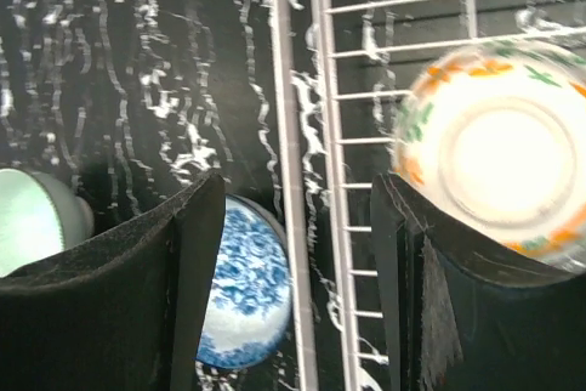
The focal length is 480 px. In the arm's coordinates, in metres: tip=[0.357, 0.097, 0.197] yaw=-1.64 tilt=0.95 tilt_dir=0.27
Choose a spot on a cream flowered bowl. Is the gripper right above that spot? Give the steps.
Cream flowered bowl: at (518, 139)
Where the gripper would land: (419, 152)
Gap right in the picture ≈ 0.063 m
Gap up in the picture ≈ 0.012 m
Picture right, in the arm's axes = (cos(yaw), sin(yaw)) = (cos(-1.64), sin(-1.64)) = (-0.069, -0.998)
Picture up, in the arm's axes = (-sin(yaw), cos(yaw)) = (0.998, -0.069)
Move = gap right * picture right + gap up * picture up = 0.063 * (-0.069, -0.998) + 0.012 * (0.998, -0.069) = (0.008, -0.064) m
Goal = tip + move = (0.357, 0.097) + (0.008, -0.064) = (0.365, 0.033) m
Length of the move = sqrt(0.008^2 + (-0.064)^2) = 0.064 m
Lined up (within 0.02 m)? 0.064 >= 0.02, so no
